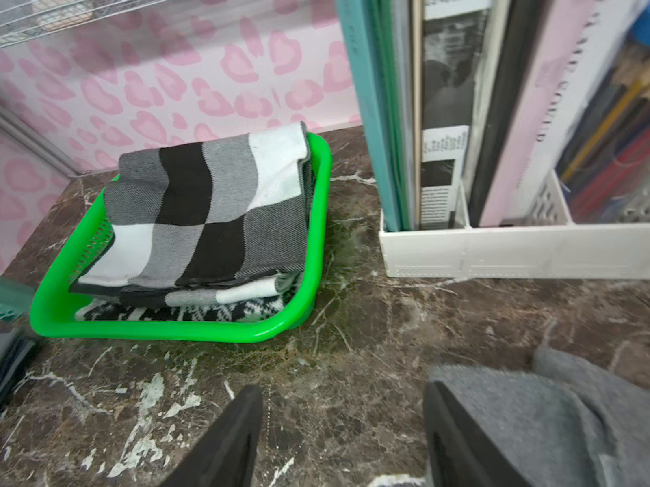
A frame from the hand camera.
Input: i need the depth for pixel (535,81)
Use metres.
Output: Depth: 0.148 metres.
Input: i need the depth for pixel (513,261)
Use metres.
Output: Depth: 0.271 metres.
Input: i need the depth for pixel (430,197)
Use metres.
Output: Depth: 0.301 metres.
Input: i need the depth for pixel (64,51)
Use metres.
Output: Depth: 0.518 metres.
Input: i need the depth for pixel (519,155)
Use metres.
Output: Depth: 0.189 metres.
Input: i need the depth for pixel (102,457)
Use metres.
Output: Depth: 0.336 metres.
